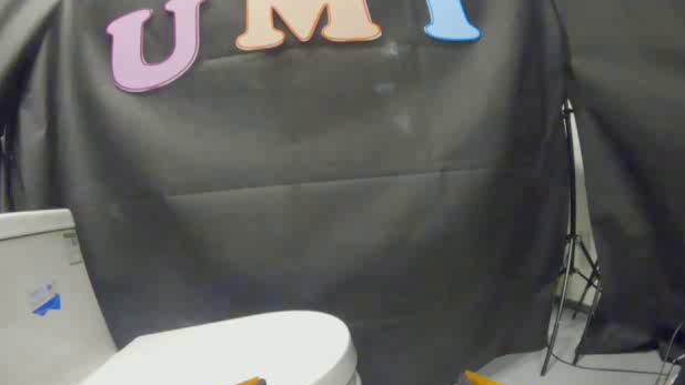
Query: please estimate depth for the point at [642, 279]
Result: 30.9 in
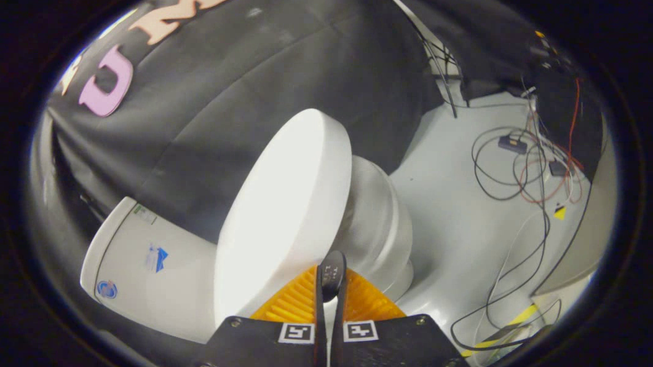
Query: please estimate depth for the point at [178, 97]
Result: 17.1 in
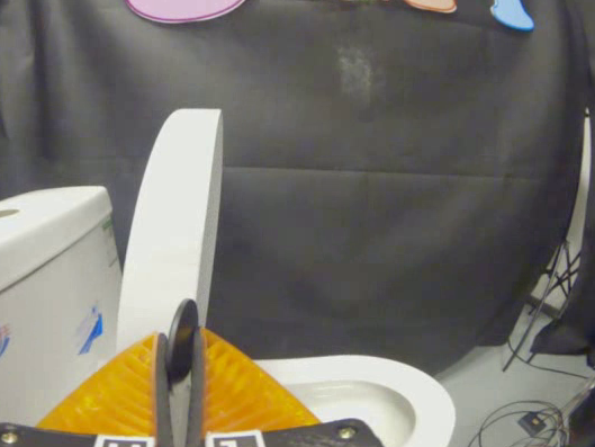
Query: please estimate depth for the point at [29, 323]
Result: 8.5 in
